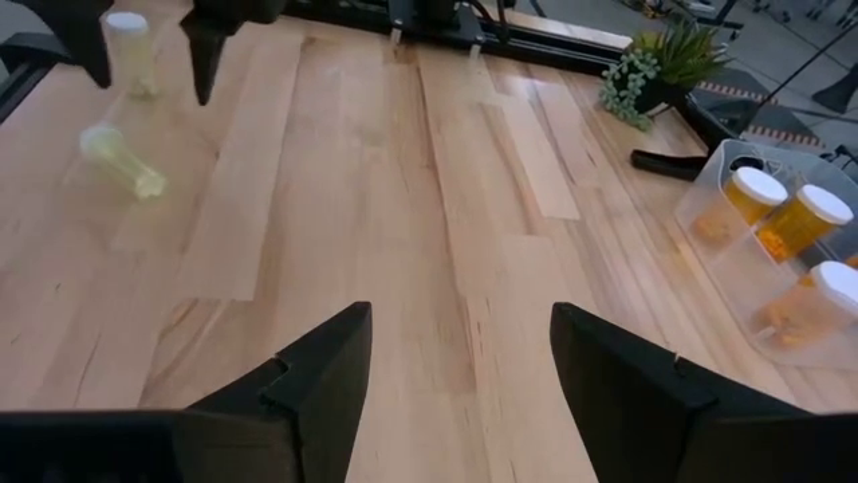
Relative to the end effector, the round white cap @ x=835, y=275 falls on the right.
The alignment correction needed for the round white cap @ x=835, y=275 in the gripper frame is 29 centimeters right and 8 centimeters down.
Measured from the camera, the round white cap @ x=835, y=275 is 32 centimeters away.
